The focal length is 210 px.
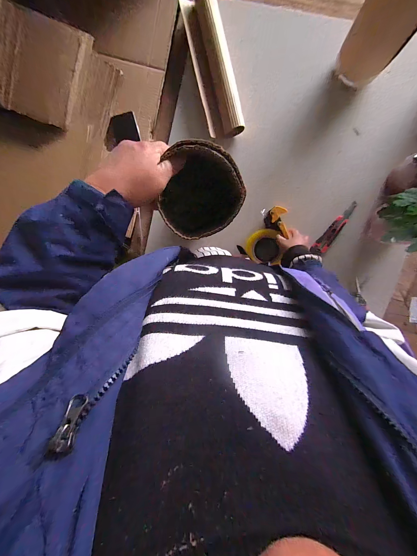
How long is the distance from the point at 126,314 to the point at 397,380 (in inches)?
8.18

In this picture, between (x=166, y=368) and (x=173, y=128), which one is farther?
(x=173, y=128)

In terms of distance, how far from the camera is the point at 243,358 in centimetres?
17.0

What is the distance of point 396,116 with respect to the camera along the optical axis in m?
0.59

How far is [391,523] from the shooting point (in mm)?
113

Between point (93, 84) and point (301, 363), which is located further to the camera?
point (93, 84)

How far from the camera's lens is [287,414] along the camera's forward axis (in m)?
0.14

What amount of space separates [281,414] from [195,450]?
0.06 meters

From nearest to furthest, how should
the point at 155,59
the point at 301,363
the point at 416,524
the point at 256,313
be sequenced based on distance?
the point at 416,524
the point at 301,363
the point at 256,313
the point at 155,59

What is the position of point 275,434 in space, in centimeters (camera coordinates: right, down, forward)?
(4.1, 9.5, 13.0)

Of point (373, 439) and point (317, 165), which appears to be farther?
point (317, 165)

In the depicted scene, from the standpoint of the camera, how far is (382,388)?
0.490 feet

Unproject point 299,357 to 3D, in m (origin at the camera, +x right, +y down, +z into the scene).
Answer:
(0.077, 0.068, 0.182)

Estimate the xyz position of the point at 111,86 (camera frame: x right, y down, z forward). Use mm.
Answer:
(-280, -553, 620)

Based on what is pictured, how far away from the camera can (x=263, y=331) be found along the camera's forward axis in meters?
0.20

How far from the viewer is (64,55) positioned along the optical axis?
1.679 ft

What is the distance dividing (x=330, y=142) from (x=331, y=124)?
0.05m

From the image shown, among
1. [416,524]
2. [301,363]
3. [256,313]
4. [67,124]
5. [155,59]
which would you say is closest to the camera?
[416,524]

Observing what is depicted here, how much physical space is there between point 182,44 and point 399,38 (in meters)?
0.56

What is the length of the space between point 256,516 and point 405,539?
78 millimetres

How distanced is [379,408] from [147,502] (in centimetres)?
14.9

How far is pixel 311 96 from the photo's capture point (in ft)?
2.06

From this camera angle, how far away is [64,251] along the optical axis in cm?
23.4
